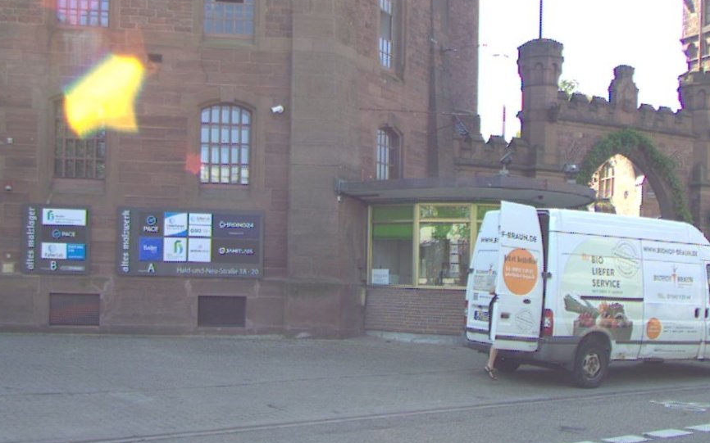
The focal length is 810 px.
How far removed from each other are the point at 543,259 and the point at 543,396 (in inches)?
87.5

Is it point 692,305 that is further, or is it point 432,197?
point 432,197

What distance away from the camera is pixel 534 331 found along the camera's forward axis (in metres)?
11.9

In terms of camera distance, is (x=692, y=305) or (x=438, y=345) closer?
(x=692, y=305)

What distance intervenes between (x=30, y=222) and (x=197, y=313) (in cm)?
379

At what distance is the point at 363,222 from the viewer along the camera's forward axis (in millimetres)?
17439

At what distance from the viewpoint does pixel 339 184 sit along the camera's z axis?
16.9m

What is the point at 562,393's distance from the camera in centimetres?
1103

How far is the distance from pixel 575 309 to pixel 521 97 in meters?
12.3

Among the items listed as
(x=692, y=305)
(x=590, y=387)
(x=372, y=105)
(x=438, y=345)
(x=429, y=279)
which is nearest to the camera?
(x=590, y=387)

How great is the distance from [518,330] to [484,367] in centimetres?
90

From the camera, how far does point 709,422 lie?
29.5 feet

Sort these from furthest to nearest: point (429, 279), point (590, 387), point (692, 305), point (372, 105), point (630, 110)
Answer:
point (630, 110)
point (372, 105)
point (429, 279)
point (692, 305)
point (590, 387)

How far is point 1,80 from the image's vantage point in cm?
1574

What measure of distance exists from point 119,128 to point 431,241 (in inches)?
316

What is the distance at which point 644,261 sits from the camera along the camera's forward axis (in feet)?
43.3

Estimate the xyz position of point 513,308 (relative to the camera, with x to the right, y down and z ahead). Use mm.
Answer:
(2243, 1204, 11812)

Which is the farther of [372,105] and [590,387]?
[372,105]

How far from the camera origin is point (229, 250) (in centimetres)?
1657

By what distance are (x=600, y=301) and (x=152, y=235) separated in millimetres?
8689

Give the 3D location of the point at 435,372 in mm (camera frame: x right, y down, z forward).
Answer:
(1198, 2201, 12316)

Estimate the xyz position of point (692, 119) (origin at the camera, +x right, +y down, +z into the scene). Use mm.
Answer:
(10470, -3008, 26723)

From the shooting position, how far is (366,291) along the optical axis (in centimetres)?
1730
